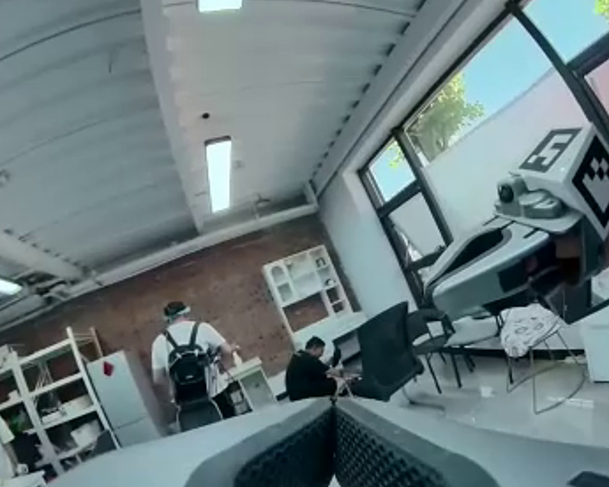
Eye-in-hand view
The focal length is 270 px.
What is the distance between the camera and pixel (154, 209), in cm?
393.6

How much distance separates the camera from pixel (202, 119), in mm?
2842

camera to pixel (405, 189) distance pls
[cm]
400.9

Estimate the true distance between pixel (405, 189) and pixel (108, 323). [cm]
577.9

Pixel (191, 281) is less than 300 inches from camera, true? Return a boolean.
true

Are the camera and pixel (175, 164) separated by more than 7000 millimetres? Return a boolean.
false

